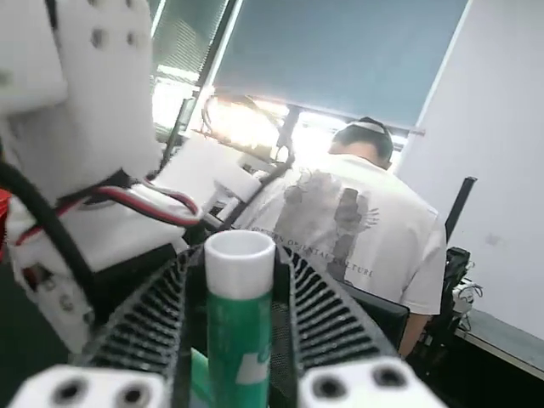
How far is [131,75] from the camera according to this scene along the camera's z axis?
12.1 cm

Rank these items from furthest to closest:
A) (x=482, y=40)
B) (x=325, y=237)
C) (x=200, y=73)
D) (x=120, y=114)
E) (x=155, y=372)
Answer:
(x=200, y=73)
(x=482, y=40)
(x=325, y=237)
(x=120, y=114)
(x=155, y=372)

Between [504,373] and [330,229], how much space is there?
89.5cm

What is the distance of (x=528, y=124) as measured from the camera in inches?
69.33

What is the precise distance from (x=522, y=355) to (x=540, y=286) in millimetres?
560

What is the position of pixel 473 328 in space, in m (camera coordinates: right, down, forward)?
(0.716, 0.450, 1.341)

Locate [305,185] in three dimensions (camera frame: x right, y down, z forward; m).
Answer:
(0.085, -0.028, 0.849)

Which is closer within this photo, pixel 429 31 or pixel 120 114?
pixel 120 114

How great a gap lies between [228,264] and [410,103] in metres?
2.176

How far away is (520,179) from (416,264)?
127.1cm

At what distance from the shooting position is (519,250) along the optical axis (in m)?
1.703

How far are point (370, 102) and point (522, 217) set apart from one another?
0.961 meters

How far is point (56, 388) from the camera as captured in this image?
0.232 feet

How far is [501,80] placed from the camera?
1846 millimetres

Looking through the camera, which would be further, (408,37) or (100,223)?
(408,37)

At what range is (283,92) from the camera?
8.276 feet

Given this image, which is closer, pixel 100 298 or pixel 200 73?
pixel 100 298

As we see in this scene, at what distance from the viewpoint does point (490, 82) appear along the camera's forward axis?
187.0cm

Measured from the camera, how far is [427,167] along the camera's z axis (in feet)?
6.477

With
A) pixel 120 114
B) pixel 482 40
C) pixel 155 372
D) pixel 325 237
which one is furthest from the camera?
pixel 482 40

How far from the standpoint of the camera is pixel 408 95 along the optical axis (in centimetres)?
208.7

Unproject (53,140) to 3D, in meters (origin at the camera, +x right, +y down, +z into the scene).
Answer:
(-0.063, -0.017, 0.114)

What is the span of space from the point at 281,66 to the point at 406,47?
0.797 meters
